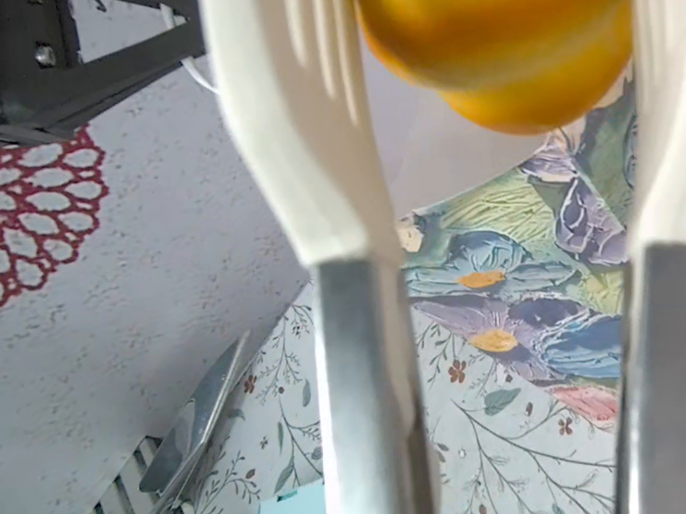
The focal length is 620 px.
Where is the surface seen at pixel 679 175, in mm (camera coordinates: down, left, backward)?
(-7, -33, -54)

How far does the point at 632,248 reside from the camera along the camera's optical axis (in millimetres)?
57

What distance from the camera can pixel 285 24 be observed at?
0.07m

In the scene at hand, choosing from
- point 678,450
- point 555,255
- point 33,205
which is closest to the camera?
point 678,450

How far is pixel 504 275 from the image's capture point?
0.817 feet

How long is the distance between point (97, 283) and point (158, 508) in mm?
204

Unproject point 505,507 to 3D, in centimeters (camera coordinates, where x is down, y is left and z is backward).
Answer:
(16.2, -11.4, -43.0)

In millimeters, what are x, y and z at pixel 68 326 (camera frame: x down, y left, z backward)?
(56, 238, -686)

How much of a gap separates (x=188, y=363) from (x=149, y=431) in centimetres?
7.6

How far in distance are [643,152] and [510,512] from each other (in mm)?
414

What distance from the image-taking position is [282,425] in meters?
0.63

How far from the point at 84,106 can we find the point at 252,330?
45.6cm

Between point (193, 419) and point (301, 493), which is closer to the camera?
point (301, 493)

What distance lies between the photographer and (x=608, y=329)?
0.27 meters

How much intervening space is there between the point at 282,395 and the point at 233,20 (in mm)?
600

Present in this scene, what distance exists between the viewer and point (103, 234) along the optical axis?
0.67 metres

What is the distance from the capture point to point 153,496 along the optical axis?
0.71 meters

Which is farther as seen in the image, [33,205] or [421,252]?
[33,205]

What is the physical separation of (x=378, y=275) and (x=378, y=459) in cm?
1.6

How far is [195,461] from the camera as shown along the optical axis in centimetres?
67.5

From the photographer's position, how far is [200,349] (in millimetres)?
757

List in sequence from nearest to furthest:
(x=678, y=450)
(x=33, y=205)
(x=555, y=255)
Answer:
(x=678, y=450) < (x=555, y=255) < (x=33, y=205)
